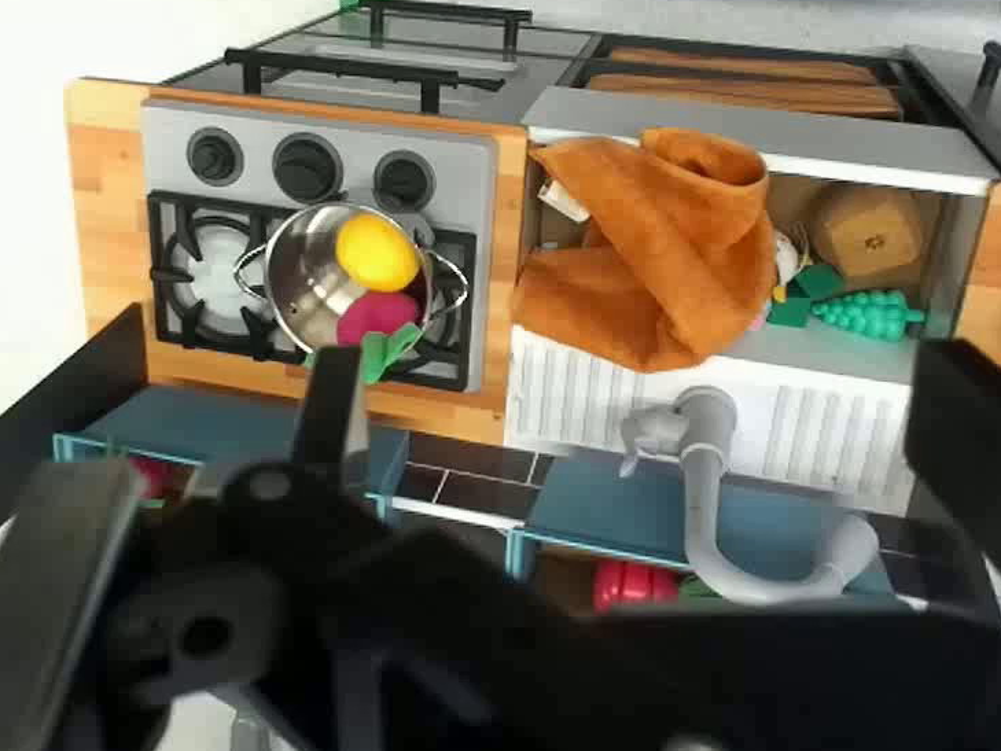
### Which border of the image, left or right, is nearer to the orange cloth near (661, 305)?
right

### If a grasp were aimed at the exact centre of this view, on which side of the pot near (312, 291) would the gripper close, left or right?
right

